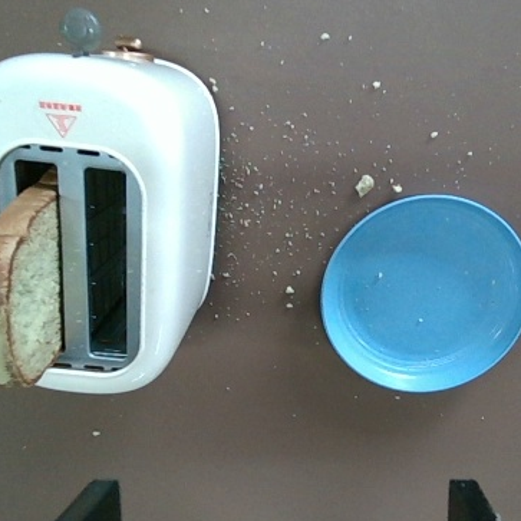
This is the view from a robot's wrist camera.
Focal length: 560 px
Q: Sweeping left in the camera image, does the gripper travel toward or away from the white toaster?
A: Toward
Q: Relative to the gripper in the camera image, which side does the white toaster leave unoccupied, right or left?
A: Right
